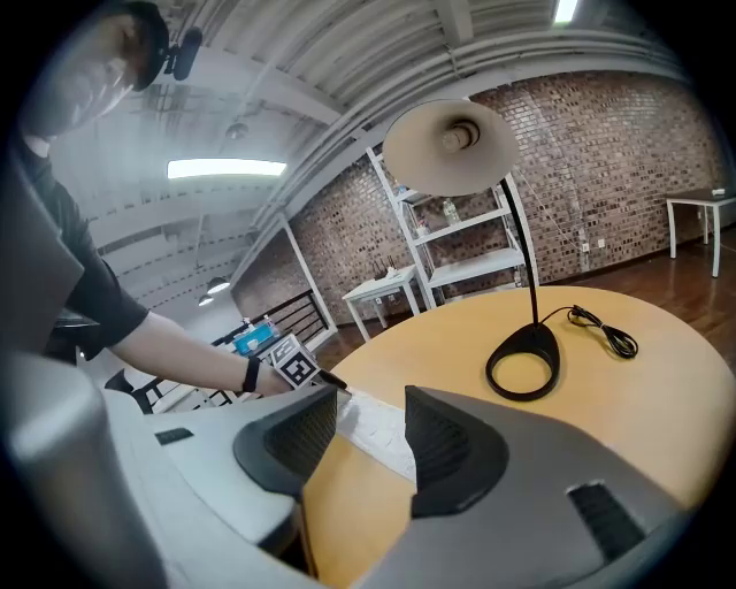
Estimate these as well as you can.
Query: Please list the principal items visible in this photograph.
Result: Desk lamp, round table, gripper jaws, person, shelving unit, side tables
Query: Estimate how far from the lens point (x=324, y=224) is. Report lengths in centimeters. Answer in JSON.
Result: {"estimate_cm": 255.0}
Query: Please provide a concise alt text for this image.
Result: Wide-angle gripper view of a lamp on a round table
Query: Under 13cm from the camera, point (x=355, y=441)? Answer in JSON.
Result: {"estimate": false}
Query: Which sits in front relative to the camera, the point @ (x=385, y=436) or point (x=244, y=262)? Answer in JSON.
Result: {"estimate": "point @ (x=385, y=436)"}
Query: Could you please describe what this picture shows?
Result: A fisheye view past a pair of gripper jaws shows a desk lamp with a coiled cord on a round yellowish table, with a person in dark clothing at the left and white shelves against a brick wall behind.
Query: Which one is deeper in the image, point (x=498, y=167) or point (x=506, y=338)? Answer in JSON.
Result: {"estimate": "point (x=506, y=338)"}
